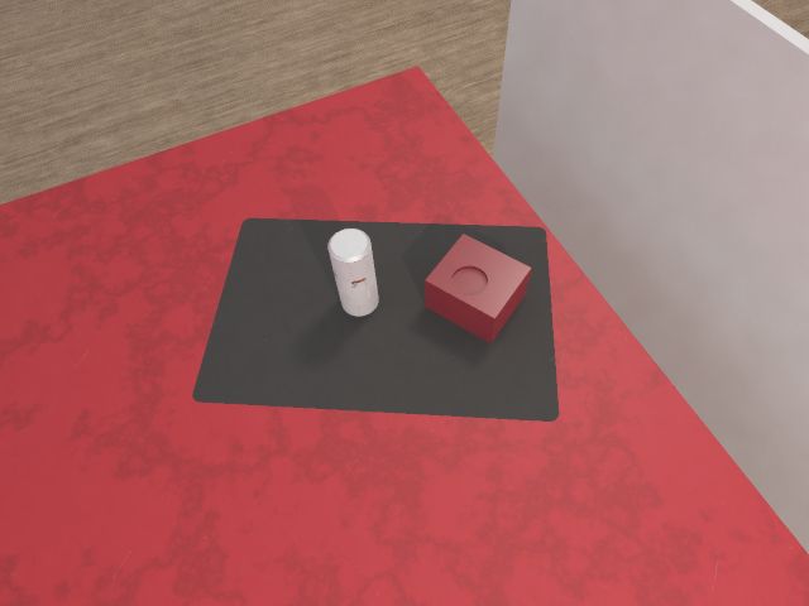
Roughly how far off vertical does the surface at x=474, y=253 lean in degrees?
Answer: 90 deg.
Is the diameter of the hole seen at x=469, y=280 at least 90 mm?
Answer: No.
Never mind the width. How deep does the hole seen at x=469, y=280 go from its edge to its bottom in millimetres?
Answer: 6 mm.
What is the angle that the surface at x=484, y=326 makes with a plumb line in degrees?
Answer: 0 deg.
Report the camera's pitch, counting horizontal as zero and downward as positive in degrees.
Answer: 57 deg.
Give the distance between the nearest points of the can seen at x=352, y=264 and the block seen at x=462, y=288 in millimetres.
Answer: 66 mm.
